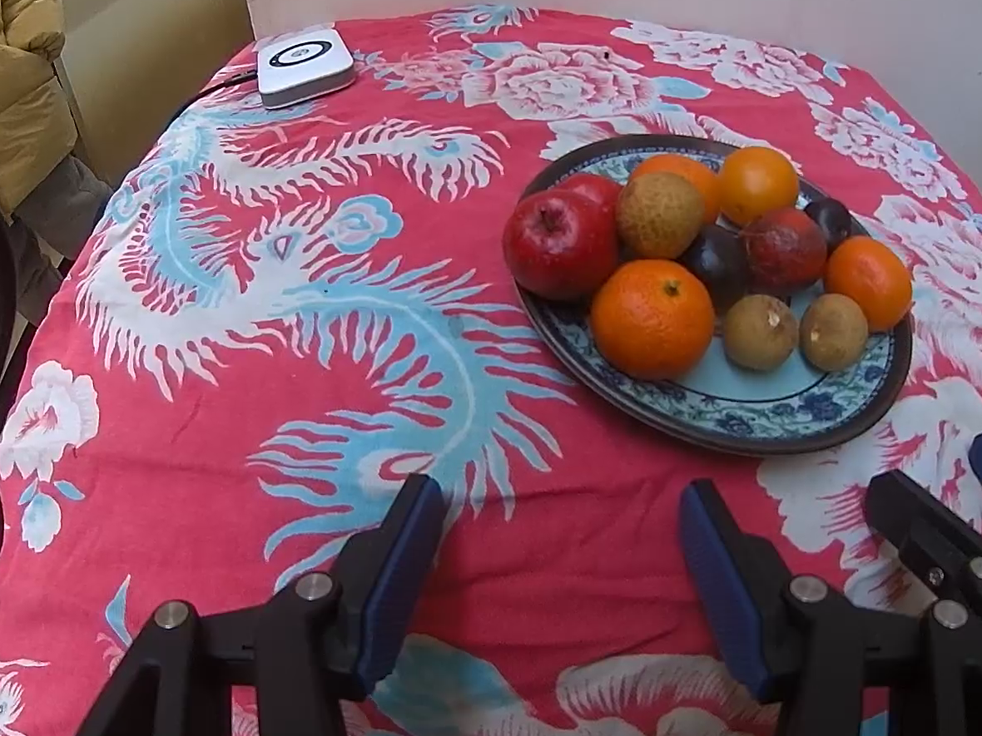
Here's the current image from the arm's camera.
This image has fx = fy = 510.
Input: To slide the reddish fruit at (785, 248) until it touches the red apple, which way, left or right, must the reddish fruit at (785, 248) be pushed as seen in the image?
Output: left
Input: In a mirror-image copy of this photo, is the reddish fruit at (785, 248) to the left or right of the red apple?
Output: left
